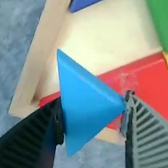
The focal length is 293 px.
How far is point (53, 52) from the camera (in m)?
0.15
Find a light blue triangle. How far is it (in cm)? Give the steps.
Pixel: (84, 101)
Edge pixels: (61, 103), (120, 96)
Size in the image = √((120 − 61)² + (103 − 96)²) = 59 px
True size ≈ 2.4 cm
Depth = focal length × true size / size in the image = 293 × 2.4 / 59 = 11.9 cm
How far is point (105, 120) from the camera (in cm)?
11.8
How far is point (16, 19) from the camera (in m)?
0.14
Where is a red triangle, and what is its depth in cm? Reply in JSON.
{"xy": [154, 92], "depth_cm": 15.1}
